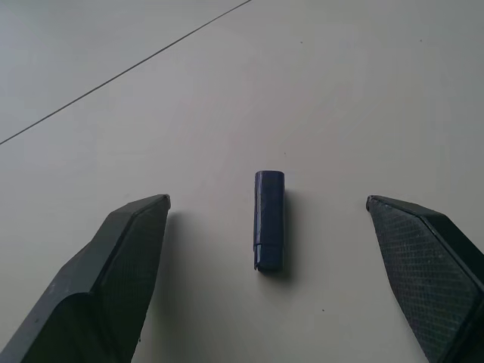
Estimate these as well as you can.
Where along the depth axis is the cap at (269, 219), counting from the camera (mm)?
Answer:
96mm
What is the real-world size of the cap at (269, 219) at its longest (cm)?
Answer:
3.4cm
